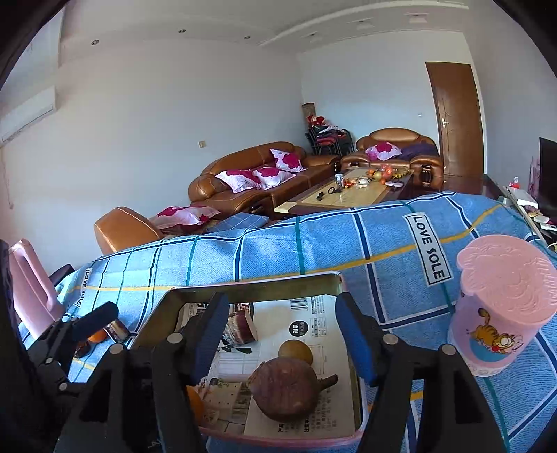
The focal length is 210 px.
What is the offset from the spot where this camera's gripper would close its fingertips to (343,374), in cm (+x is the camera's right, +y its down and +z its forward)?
(5.0, 7.2, 1.4)

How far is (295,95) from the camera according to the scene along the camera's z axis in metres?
3.527

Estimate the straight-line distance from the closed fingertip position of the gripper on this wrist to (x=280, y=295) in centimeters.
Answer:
9.4

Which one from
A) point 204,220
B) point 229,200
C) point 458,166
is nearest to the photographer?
point 204,220

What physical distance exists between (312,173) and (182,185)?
1.650 m

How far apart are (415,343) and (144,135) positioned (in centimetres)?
266.3

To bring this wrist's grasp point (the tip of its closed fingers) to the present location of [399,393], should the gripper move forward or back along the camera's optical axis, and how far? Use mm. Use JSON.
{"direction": "back", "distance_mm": 83}

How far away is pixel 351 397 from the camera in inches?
4.81

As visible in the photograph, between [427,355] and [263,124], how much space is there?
11.804ft

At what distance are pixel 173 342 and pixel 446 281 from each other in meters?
0.248

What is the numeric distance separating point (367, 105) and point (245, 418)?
424.4 cm

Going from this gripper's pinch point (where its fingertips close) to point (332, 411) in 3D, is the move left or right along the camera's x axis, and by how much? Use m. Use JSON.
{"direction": "right", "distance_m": 0.037}

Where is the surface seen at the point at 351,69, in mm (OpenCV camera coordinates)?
(1307, -3157, 2867)

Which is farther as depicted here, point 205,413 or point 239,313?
point 239,313

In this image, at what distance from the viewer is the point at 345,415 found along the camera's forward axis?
0.362 feet

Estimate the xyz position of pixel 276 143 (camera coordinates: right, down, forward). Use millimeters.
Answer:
(-72, -1492, 3087)

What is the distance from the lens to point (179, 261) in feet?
0.952

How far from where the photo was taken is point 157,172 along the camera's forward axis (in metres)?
2.042

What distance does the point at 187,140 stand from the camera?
2249 millimetres

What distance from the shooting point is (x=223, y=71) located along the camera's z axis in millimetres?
2349

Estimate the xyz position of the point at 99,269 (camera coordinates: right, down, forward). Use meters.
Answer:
(-0.382, 0.061, 0.328)

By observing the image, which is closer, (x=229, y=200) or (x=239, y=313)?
(x=239, y=313)

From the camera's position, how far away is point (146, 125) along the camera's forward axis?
1.808m

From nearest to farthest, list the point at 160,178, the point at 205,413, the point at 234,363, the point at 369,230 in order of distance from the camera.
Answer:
the point at 205,413, the point at 234,363, the point at 369,230, the point at 160,178

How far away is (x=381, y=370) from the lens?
0.062 m

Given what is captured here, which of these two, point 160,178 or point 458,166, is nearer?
point 160,178

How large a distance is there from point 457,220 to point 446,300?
0.115 meters
